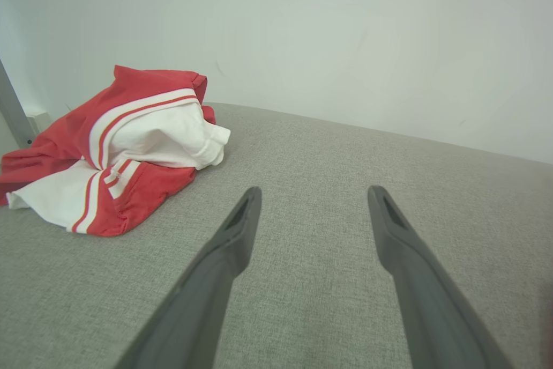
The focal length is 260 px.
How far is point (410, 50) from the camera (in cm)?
53.0
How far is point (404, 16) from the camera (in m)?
0.50
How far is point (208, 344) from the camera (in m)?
0.07
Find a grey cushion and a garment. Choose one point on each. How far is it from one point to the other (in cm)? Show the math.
Grey cushion: pixel (67, 289), depth ≈ 17.7 cm
Garment: pixel (121, 152), depth ≈ 23.5 cm
Difference across the image ≈ 10.6 cm
Depth difference = 23.5 − 17.7 = 5.8 cm
Distance = √(difference across the image² + depth difference²) = √(10.6² + 5.8²) = 12.1 cm
